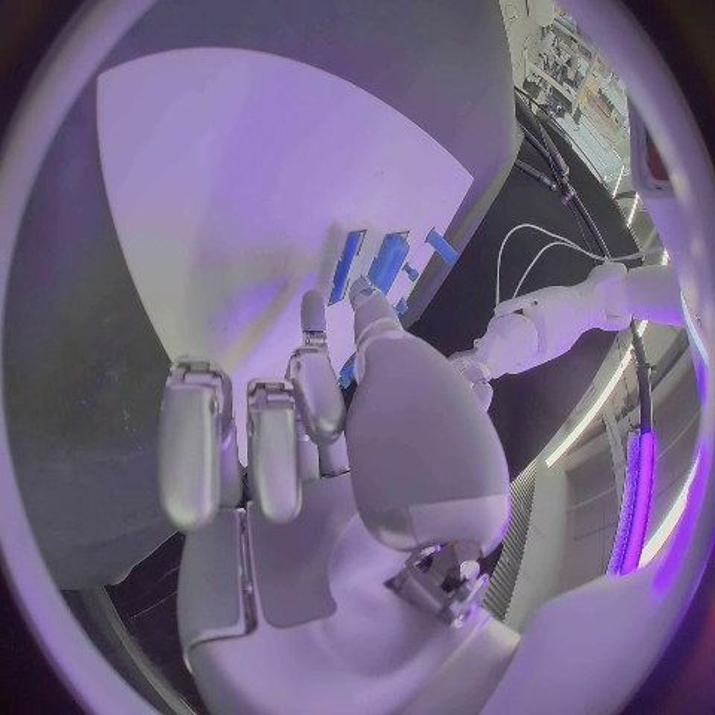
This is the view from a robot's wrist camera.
Depth comparison between pixel [531, 385] and pixel [256, 236]: which is farther? Return JSON.
Answer:
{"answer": "pixel [531, 385]"}
How far away from the viewer does pixel [265, 319] sit, in centimeters? A rough figure will do. Return JSON.
Answer:
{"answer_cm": 13}
Which lies at a shorter distance from the camera: pixel [461, 291] or pixel [256, 323]? Return JSON.
Answer:
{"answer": "pixel [256, 323]"}
How far into the scene is pixel [441, 161], counting from the camera, in centimeters? A rough figure will do. Return JSON.
Answer:
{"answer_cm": 15}
